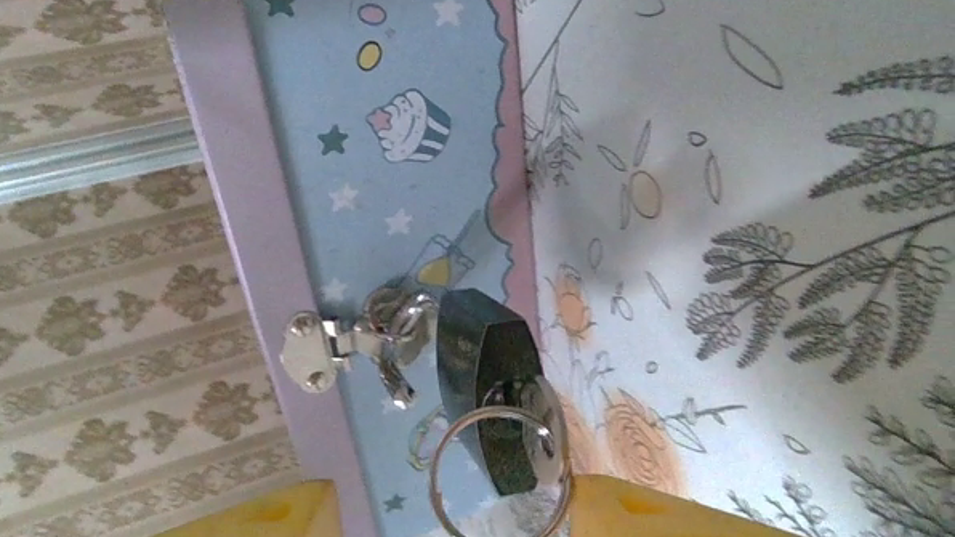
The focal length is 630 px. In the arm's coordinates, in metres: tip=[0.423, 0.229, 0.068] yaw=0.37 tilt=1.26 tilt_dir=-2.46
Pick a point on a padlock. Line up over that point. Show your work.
Padlock: pixel (483, 367)
Going straight down, the gripper lands at: (744, 406)
Error right in the picture: about -0.026 m
Error up in the picture: about -0.003 m
Picture right, in the arm's axes = (cos(yaw), sin(yaw)) = (cos(0.37), sin(0.37)) = (0.932, 0.362)
Picture up, in the arm's axes = (-sin(yaw), cos(yaw)) = (-0.362, 0.932)
Move = error right * picture right + error up * picture up = -0.026 * (0.932, 0.362) + (-0.003) * (-0.362, 0.932) = (-0.023, -0.012) m
Goal = tip + move = (0.423, 0.229) + (-0.023, -0.012) = (0.400, 0.217) m
Length of the move = sqrt((-0.023)^2 + (-0.012)^2) = 0.026 m
Lined up already (within 0.02 m)? 0.026 >= 0.02, so no
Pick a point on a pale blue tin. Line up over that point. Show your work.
Pale blue tin: pixel (377, 159)
Going straight down, the gripper lands at: (744, 406)
Error right in the picture: about -0.078 m
Error up in the picture: about 0.012 m
Picture right, in the arm's axes = (cos(yaw), sin(yaw)) = (cos(0.37), sin(0.37)) = (0.932, 0.362)
Picture up, in the arm's axes = (-sin(yaw), cos(yaw)) = (-0.362, 0.932)
Move = error right * picture right + error up * picture up = -0.078 * (0.932, 0.362) + 0.012 * (-0.362, 0.932) = (-0.077, -0.017) m
Goal = tip + move = (0.423, 0.229) + (-0.077, -0.017) = (0.346, 0.212) m
Length of the move = sqrt((-0.077)^2 + (-0.017)^2) = 0.079 m
Lined up already (within 0.02 m)? 0.079 >= 0.02, so no
